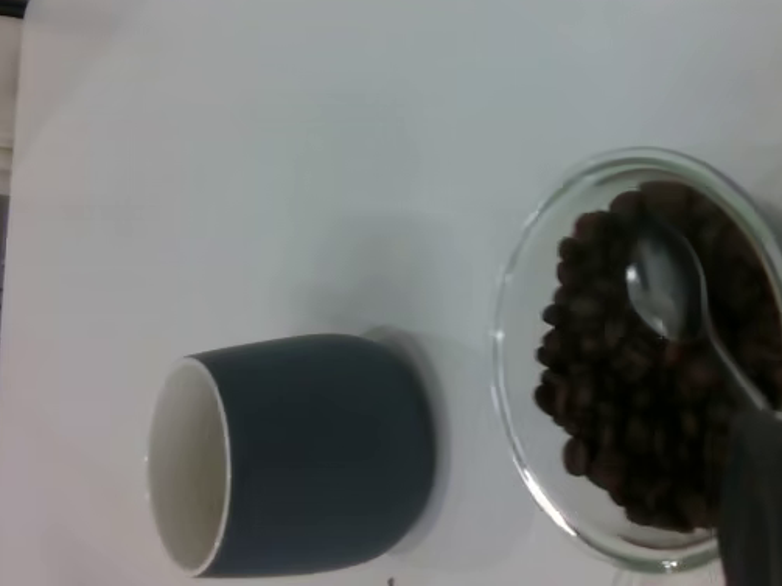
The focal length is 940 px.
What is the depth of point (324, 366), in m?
0.359
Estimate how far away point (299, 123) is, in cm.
48.1
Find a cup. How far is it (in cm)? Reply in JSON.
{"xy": [293, 460], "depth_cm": 33.3}
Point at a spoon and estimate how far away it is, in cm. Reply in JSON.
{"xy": [666, 275], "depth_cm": 20.0}
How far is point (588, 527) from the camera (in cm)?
21.1
